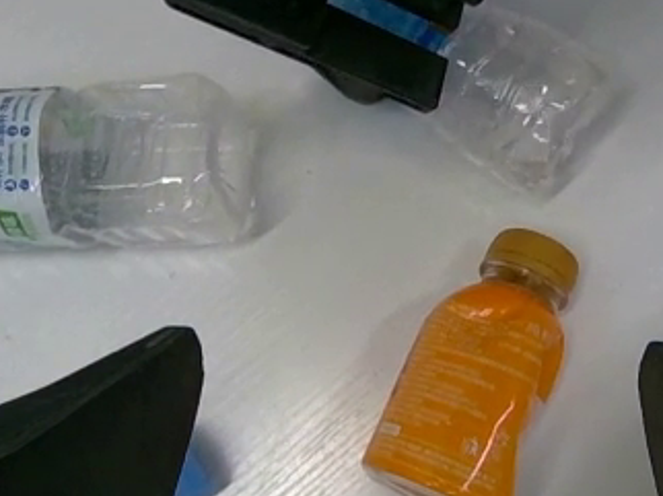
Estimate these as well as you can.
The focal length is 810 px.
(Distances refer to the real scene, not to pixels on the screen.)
- pixel (149, 280) to pixel (499, 457) straight line: 18.4 centimetres
- camera-to-pixel (27, 40) distance: 42.6 centimetres
- camera depth of pixel (404, 490): 32.1 centimetres
- camera depth of pixel (149, 280): 38.6 centimetres
- estimated depth of pixel (254, 355): 37.1 centimetres
- distance between pixel (27, 40) and pixel (482, 25): 22.6 centimetres
- pixel (482, 25) z distance from camera: 39.6 centimetres
